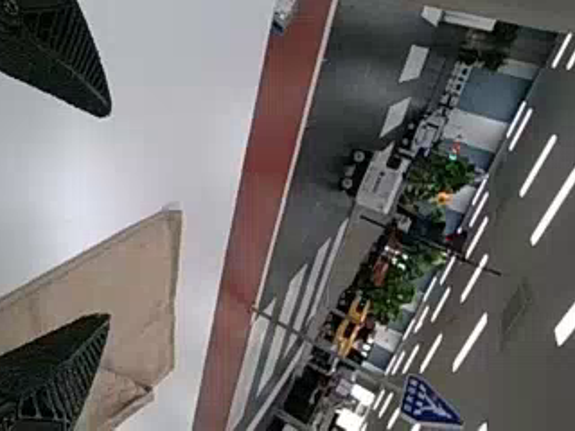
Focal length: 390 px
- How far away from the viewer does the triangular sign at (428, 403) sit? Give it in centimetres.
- Estimated at 308.9 cm.
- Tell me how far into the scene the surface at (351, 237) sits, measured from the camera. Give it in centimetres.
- Somewhere near 742.1 cm.
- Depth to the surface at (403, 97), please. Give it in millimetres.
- The surface at (403, 97) sits about 6956 mm away.
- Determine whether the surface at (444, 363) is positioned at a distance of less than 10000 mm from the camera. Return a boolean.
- true
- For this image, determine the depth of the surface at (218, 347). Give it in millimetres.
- Close to 3346 mm.
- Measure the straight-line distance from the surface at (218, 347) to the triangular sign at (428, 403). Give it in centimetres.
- Looks like 174.9 cm.
